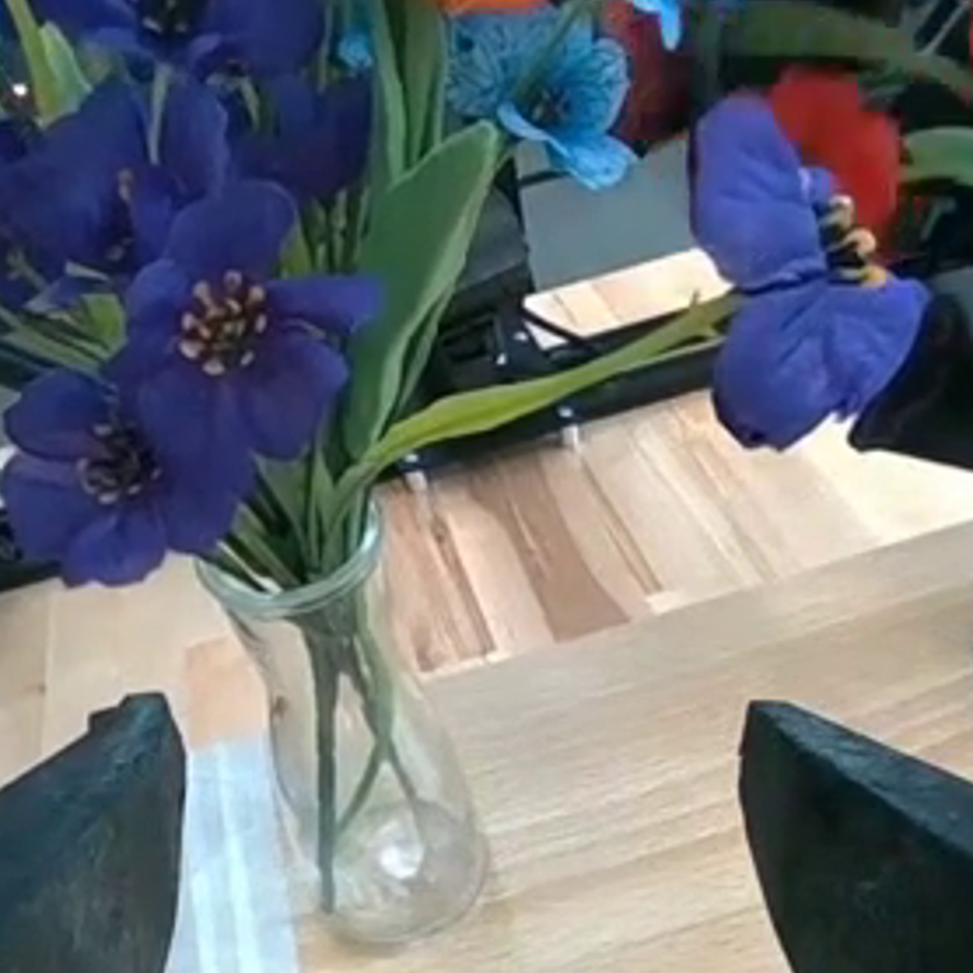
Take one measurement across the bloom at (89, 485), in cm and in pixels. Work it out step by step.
Actual size ≈ 3.2 cm
Edge pixels: (18, 450), (212, 547)
Apparent size = √((212 − 18)² + (547 − 450)²) = 217 px
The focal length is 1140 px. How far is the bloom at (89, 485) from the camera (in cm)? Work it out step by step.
Depth = focal length × actual size / apparent size = 1140 × 3.2 / 217 = 16.8 cm
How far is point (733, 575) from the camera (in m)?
0.635
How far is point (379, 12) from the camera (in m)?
0.157
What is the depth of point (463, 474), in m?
0.761
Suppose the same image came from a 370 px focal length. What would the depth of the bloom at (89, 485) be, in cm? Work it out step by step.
Depth = focal length × actual size / apparent size = 370 × 3.2 / 217 = 5.5 cm
